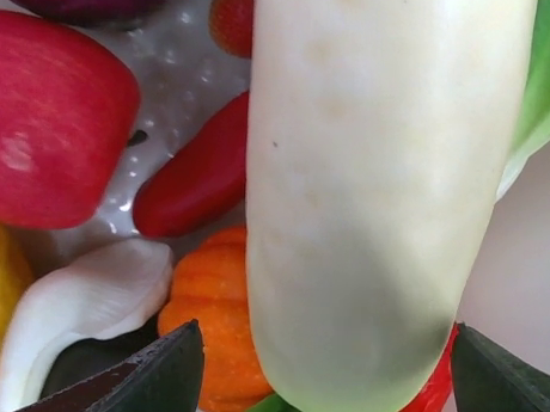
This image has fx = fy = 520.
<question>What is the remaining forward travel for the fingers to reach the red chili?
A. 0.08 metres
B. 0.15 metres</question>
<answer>A</answer>
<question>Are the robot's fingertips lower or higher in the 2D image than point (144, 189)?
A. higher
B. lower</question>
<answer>B</answer>
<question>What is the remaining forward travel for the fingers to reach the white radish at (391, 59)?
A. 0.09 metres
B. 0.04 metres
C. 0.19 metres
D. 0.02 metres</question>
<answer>D</answer>
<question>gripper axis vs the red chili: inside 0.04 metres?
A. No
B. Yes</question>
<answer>A</answer>
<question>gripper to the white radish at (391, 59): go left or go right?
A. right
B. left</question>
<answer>A</answer>
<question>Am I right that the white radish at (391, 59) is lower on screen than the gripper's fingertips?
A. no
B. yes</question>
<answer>A</answer>
